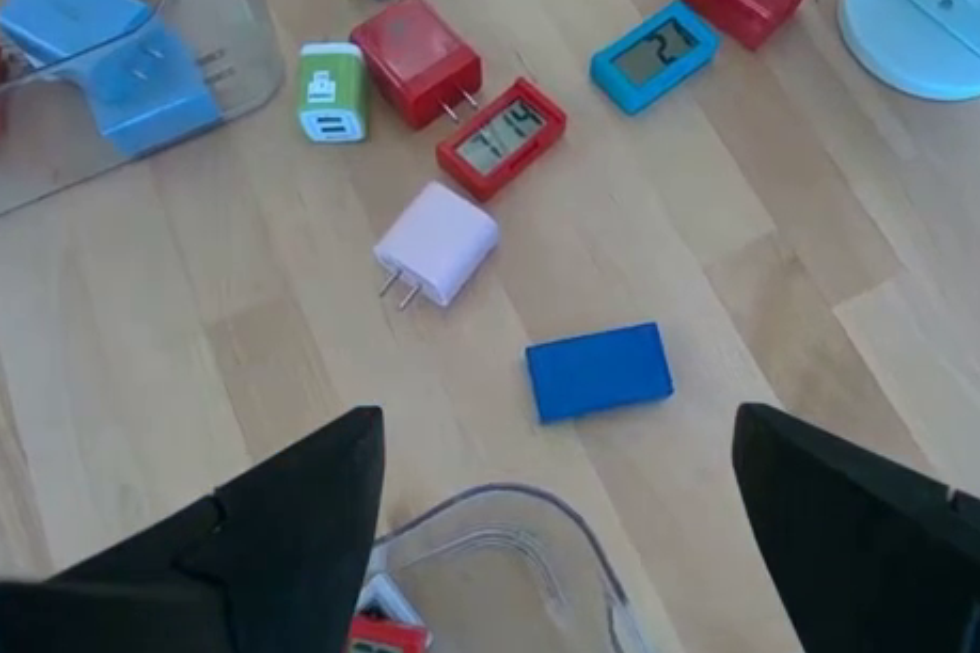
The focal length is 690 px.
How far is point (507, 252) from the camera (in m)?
0.35
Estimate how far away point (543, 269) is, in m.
0.35
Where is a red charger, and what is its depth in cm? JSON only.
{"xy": [415, 52], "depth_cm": 35.7}
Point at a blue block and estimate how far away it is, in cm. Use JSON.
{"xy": [598, 372], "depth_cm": 31.6}
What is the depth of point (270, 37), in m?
0.39
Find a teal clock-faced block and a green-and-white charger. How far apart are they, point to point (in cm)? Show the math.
Teal clock-faced block: at (652, 60), depth: about 37.2 cm
Green-and-white charger: at (332, 94), depth: about 34.1 cm
Difference in the image plane: about 16.7 cm
Depth difference = 37.2 - 34.1 = 3.1 cm
Straight-line distance = sqrt(difference in the image plane^2 + depth difference^2) = sqrt(16.7^2 + 3.1^2) = 17.0 cm
